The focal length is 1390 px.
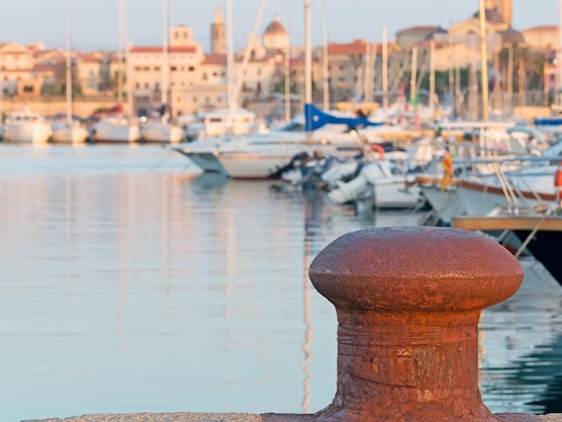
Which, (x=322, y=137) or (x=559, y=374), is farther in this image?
(x=322, y=137)

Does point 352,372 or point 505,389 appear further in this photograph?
point 505,389

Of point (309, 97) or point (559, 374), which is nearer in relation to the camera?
point (559, 374)

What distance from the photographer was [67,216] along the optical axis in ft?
111

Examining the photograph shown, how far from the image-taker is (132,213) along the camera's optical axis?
3499 cm

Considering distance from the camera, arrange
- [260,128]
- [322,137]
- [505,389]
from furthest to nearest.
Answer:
[260,128]
[322,137]
[505,389]

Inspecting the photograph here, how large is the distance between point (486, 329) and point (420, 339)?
31.7 ft

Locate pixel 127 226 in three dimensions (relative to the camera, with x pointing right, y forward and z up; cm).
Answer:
(-336, 3054, -33)

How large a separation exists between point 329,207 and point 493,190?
1591 cm

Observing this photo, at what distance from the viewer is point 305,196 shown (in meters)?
41.5

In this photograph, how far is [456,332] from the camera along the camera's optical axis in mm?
5920

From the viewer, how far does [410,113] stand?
64830mm

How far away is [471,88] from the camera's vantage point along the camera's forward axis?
241ft

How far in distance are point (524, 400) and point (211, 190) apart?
3420 cm

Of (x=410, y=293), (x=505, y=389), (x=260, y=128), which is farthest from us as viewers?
(x=260, y=128)

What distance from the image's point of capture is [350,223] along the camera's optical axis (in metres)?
30.7

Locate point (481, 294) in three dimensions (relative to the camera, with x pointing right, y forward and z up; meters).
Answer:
(0.84, 5.81, -0.35)

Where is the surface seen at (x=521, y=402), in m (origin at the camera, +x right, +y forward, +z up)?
(1.94, 11.26, -1.55)

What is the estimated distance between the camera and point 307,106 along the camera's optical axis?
4272 cm

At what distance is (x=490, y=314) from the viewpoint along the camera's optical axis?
16.7m

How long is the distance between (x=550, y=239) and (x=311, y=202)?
81.4 feet

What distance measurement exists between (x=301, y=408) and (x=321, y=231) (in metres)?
17.7

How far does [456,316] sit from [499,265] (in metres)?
0.28
